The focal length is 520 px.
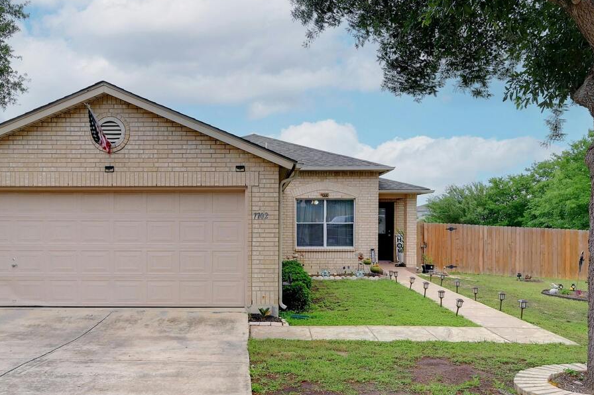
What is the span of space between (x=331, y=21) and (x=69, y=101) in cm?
483

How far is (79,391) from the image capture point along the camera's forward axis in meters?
4.79

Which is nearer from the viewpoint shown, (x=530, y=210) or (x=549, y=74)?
(x=549, y=74)

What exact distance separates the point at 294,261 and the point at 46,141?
22.0 ft

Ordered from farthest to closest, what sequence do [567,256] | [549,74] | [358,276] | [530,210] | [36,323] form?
1. [530,210]
2. [567,256]
3. [358,276]
4. [36,323]
5. [549,74]

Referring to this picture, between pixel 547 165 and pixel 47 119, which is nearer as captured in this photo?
pixel 47 119

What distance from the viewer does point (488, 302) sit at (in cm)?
1213

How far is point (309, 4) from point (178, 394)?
20.9 ft

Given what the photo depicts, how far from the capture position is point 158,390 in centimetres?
487

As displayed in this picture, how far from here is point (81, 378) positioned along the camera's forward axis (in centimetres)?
521

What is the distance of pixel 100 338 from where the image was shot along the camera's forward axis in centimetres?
711

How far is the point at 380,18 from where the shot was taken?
311 inches

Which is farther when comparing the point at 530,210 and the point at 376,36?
the point at 530,210

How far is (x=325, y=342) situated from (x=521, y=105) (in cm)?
417

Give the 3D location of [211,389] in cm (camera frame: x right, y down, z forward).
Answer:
(-85, 189, 495)

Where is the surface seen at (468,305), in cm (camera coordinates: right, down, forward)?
(367, 235, 1138)

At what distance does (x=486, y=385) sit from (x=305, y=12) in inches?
244

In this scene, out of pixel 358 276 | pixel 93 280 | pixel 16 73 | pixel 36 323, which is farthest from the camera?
pixel 358 276

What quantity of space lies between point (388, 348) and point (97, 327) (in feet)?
14.6

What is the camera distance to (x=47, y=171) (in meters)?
9.26

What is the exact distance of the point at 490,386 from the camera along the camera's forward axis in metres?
5.45

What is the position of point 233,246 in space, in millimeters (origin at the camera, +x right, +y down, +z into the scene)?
(-1221, 938, 9605)

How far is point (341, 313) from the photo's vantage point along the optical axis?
10.0 metres
